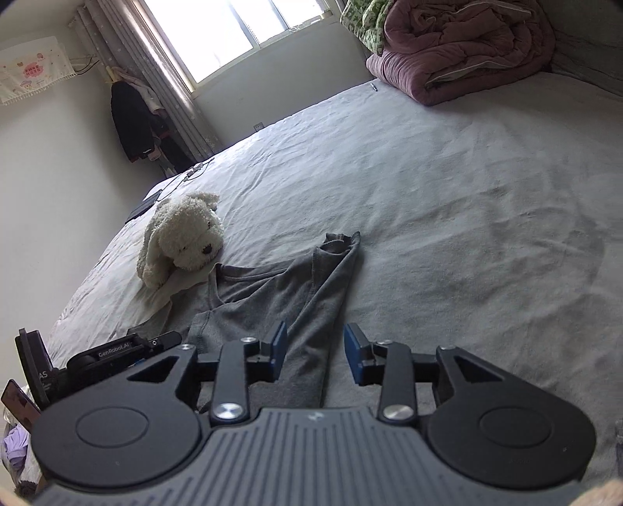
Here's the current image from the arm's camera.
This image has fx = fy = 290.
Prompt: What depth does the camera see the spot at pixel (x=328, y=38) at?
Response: 68.0 inches.

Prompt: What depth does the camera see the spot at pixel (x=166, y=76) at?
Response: 71.6 inches.

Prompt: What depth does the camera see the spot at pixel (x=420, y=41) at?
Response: 20.8 inches.

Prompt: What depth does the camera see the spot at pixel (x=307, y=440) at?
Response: 1.9 inches.

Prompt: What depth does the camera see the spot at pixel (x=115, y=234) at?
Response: 72.5 inches.

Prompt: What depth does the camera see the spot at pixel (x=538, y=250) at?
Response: 8.4 inches.

